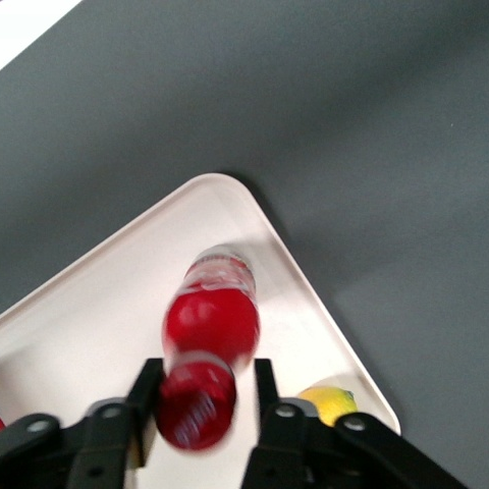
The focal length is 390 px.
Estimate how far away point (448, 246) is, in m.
0.288
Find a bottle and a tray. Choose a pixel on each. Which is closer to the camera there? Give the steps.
Bottle: pixel (210, 322), depth ≈ 16.0 cm
Tray: pixel (100, 307), depth ≈ 32.3 cm
Depths: 16.0 < 32.3
Closer to the camera: bottle
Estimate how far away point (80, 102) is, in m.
0.309
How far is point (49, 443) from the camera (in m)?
0.100
